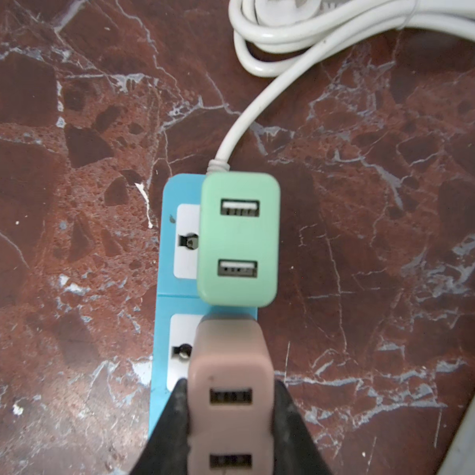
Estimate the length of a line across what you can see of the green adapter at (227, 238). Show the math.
Real span: about 2.5 cm
Edges: (198, 237), (278, 240)
Apparent span = sqrt((278 - 198)^2 + (240 - 237)^2) = 80 px
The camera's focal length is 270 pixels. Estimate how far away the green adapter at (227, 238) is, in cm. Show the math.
Distance = focal length * real span / apparent span = 270 * 2.5 / 80 = 8.4 cm
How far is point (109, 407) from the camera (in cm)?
15.5
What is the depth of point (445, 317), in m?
0.160
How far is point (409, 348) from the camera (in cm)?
15.9
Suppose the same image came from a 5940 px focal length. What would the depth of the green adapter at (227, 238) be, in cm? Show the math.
Distance = focal length * real span / apparent span = 5940 * 2.5 / 80 = 185.6 cm
